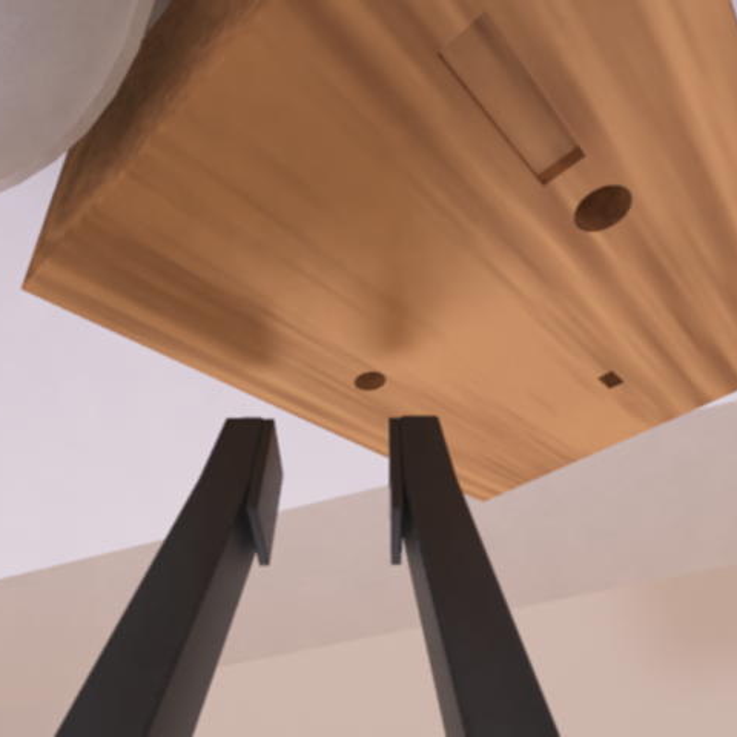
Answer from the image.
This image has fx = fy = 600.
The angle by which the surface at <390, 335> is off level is 0°.
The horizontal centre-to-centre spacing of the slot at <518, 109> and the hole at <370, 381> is 8 cm.
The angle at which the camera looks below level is 37°.
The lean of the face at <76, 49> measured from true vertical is 25°.
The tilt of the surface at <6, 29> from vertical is 45°.
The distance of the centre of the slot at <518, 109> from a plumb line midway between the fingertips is 7 cm.
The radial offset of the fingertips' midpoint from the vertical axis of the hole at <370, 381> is 2 cm.
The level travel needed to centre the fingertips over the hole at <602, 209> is 7 cm.
